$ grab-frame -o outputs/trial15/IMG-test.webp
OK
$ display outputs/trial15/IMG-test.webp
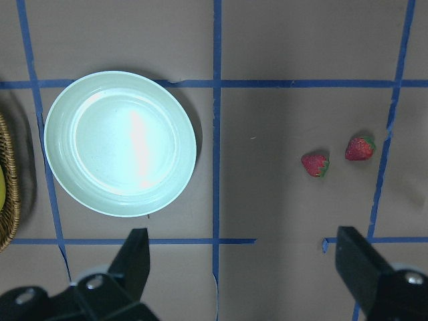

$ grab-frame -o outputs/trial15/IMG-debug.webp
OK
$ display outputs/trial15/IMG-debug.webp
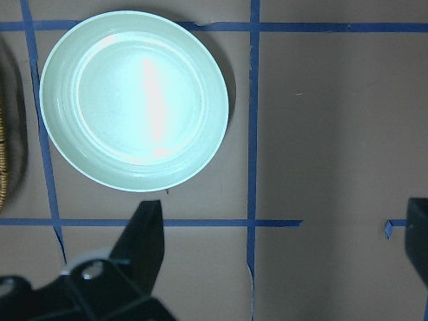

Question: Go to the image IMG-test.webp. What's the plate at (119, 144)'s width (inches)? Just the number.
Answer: 7.8

